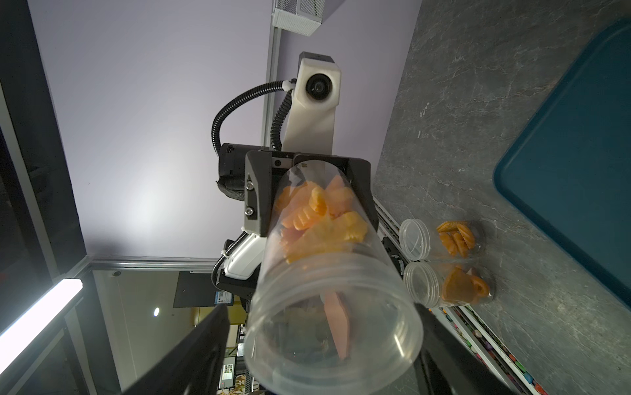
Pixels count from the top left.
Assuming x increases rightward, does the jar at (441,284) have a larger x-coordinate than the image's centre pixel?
yes
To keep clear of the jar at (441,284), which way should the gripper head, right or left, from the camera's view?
left
